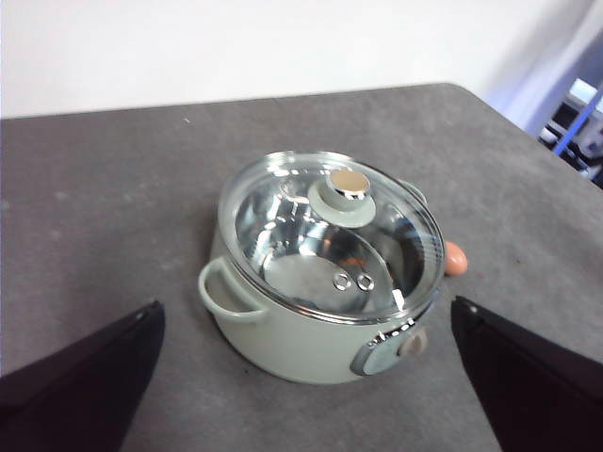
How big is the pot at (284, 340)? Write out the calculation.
Real size ≈ 26.6 cm
Opposite edges: (290, 381), (355, 159)
Size in pixels = √((355 - 290)² + (381 - 159)²) = 231 px
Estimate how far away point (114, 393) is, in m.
0.103
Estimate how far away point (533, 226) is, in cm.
74.7
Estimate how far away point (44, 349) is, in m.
0.425
